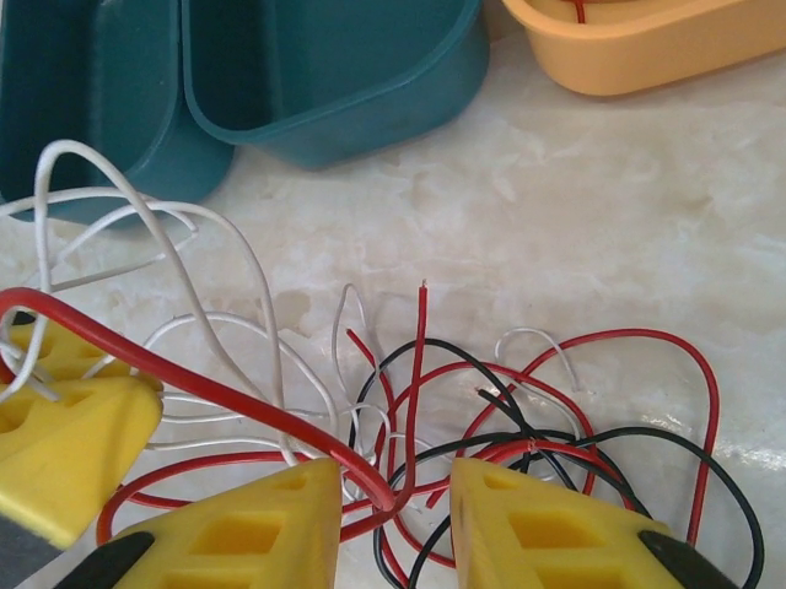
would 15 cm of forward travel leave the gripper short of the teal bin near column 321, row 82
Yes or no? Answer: Yes.
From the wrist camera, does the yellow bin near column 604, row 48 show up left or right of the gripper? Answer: It's right for the yellow bin near column 604, row 48.
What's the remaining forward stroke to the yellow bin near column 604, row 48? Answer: 13.7 cm forward.
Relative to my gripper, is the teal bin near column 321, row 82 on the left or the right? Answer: I'm going with left.
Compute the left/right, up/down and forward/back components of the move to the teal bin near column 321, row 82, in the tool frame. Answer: It's 4.5 cm left, 6.4 cm up and 26.2 cm forward in the gripper's frame.
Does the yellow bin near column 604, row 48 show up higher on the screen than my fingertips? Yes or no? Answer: Yes.
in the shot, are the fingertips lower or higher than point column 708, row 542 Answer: In the shot, the fingertips appear higher than point column 708, row 542.
